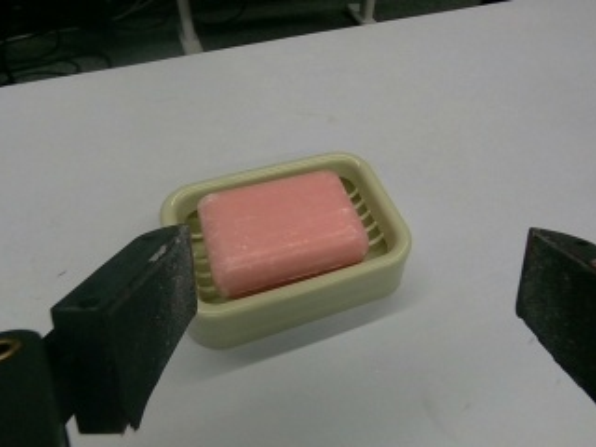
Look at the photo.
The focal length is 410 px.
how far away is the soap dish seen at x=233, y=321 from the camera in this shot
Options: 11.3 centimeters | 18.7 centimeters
18.7 centimeters
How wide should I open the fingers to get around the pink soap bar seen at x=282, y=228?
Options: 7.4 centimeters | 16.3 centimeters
7.4 centimeters
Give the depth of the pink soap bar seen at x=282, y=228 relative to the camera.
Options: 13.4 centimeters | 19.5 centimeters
19.5 centimeters
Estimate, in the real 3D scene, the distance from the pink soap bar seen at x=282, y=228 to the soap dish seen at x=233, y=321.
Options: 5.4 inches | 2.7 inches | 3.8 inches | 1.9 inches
1.9 inches
